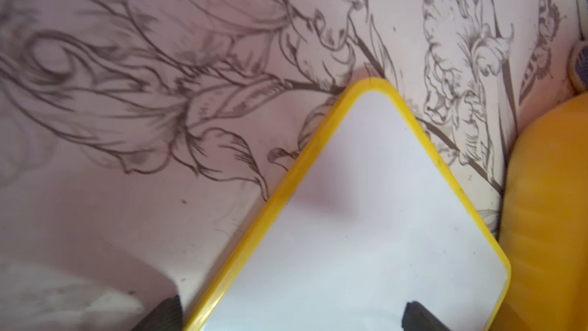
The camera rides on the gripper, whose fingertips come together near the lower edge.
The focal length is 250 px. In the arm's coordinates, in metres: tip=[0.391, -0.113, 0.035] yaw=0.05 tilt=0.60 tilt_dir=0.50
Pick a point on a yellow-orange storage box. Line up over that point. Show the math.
Yellow-orange storage box: pixel (567, 225)
Going straight down, the gripper lands at: (270, 285)
Gap right in the picture ~ 0.213 m
Gap up in the picture ~ -0.005 m, after correcting for the viewing angle (in raw pixels, the point is above the landing spot)
Picture right, in the arm's axes = (cos(yaw), sin(yaw)) = (cos(0.05), sin(0.05)) = (0.999, 0.050)
Picture up, in the arm's axes = (-sin(yaw), cos(yaw)) = (-0.050, 0.999)
Move = gap right * picture right + gap up * picture up = 0.213 * (0.999, 0.050) + (-0.005) * (-0.050, 0.999) = (0.213, 0.006) m
Goal = tip + move = (0.391, -0.113) + (0.213, 0.006) = (0.604, -0.107) m
Length of the move = sqrt(0.213**2 + 0.006**2) = 0.213 m
Lined up already (within 0.02 m)? 0.213 >= 0.02, so no
